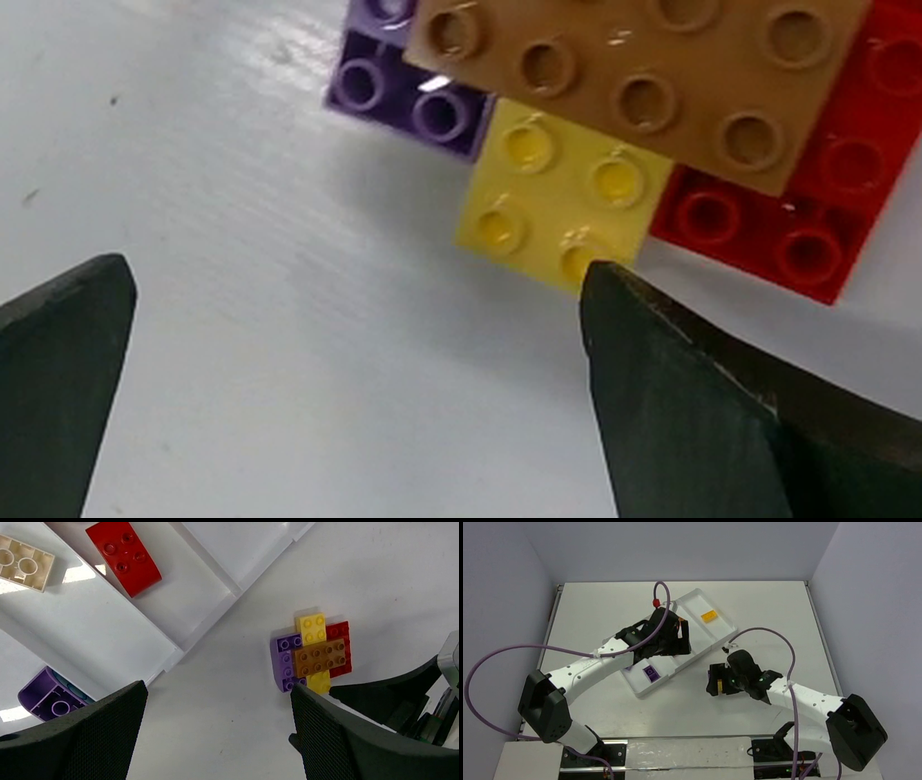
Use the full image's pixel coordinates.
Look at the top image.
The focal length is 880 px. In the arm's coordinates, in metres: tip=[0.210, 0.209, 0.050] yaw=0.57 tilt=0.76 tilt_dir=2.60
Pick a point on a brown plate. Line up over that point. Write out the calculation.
Brown plate: at (702, 50)
Where the gripper would land: (432, 221)
Gap right in the picture ≈ 0.052 m
Gap up in the picture ≈ 0.039 m
Picture right, in the arm's axes = (cos(yaw), sin(yaw)) = (cos(0.57), sin(0.57)) = (0.842, 0.540)
Picture up, in the arm's axes = (-sin(yaw), cos(yaw)) = (-0.540, 0.842)
Move = gap right · picture right + gap up · picture up = 0.052 · (0.842, 0.540) + 0.039 · (-0.540, 0.842) = (0.023, 0.061) m
Goal = tip + move = (0.210, 0.209) + (0.023, 0.061) = (0.233, 0.270) m
Length of the move = √(0.023² + 0.061²) = 0.065 m
Already lined up (within 0.02 m)? 0.065 ≥ 0.02, so no
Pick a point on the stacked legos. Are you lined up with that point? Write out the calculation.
Stacked legos: at (635, 38)
Where the gripper would land: (432, 221)
Gap right in the picture ≈ 0.043 m
Gap up in the picture ≈ 0.040 m
Picture right, in the arm's axes = (cos(yaw), sin(yaw)) = (cos(0.57), sin(0.57)) = (0.842, 0.540)
Picture up, in the arm's axes = (-sin(yaw), cos(yaw)) = (-0.540, 0.842)
Move = gap right · picture right + gap up · picture up = 0.043 · (0.842, 0.540) + 0.040 · (-0.540, 0.842) = (0.015, 0.057) m
Goal = tip + move = (0.210, 0.209) + (0.015, 0.057) = (0.225, 0.266) m
Length of the move = √(0.015² + 0.057²) = 0.059 m
Lined up (within 0.02 m)? 0.059 ≥ 0.02, so no
